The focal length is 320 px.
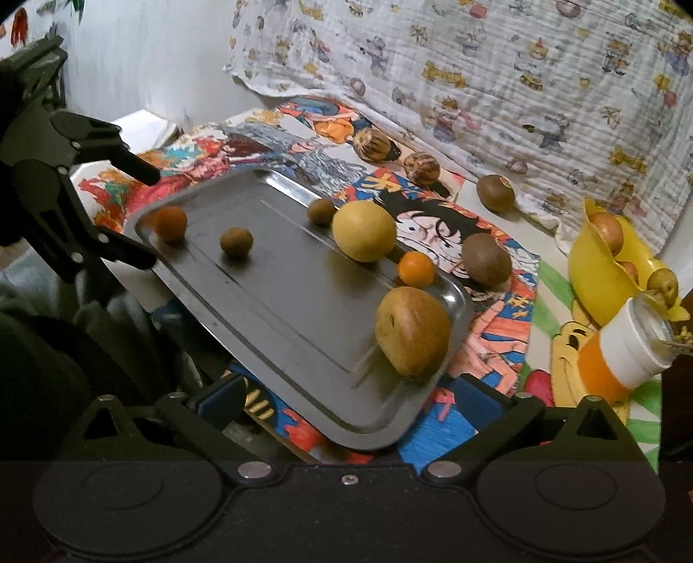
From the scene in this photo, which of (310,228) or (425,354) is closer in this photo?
(425,354)

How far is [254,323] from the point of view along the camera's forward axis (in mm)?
238

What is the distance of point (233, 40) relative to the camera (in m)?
0.577

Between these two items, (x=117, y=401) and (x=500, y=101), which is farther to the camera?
(x=500, y=101)

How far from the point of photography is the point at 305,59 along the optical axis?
521mm

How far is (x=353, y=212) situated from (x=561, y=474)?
27.3cm

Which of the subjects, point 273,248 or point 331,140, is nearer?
point 273,248

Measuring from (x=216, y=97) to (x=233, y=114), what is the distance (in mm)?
99

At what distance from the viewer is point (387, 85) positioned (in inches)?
17.98

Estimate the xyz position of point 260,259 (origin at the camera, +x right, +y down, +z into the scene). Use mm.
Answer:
(-81, -36, 282)

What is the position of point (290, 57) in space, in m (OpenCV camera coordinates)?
(-0.123, -0.499, 0.524)

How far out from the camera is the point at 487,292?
325mm

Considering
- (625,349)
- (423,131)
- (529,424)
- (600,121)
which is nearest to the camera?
(529,424)

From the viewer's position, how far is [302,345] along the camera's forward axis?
0.237 meters

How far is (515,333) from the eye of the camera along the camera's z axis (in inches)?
11.11

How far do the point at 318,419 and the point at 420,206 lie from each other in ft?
1.015

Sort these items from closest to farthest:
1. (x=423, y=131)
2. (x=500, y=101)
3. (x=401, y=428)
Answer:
(x=401, y=428) < (x=500, y=101) < (x=423, y=131)

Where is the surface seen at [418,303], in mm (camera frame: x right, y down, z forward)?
(47, 3, 221)

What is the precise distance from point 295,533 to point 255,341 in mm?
197

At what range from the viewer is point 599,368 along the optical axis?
250 mm

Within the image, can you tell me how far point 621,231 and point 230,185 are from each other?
1.650 ft

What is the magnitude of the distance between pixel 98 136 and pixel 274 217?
0.199m

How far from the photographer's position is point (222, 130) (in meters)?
0.410
